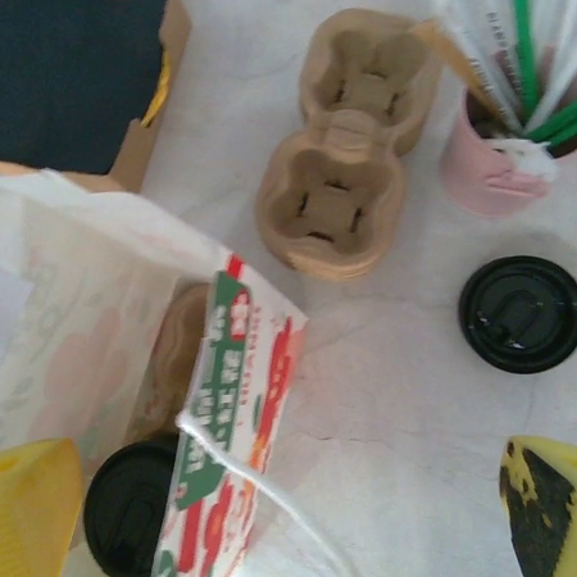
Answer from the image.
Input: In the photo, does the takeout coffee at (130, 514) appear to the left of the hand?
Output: Yep.
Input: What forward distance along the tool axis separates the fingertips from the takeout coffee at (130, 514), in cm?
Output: 14.4
